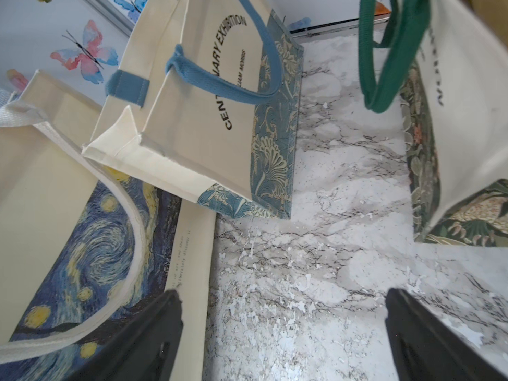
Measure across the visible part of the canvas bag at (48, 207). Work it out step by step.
Real size: about 27.1 cm
Endpoints: (48, 75), (48, 352)
Size in pixels = 352 - 75 = 277 px
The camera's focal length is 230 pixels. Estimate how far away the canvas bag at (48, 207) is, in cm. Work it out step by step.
Distance = focal length * real size / size in pixels = 230 * 27.1 / 277 = 22.5 cm
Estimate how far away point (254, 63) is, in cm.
36.0
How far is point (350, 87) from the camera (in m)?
0.39
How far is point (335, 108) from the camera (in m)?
0.39
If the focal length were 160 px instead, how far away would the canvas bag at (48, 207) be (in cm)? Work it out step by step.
Distance = focal length * real size / size in pixels = 160 * 27.1 / 277 = 15.7 cm
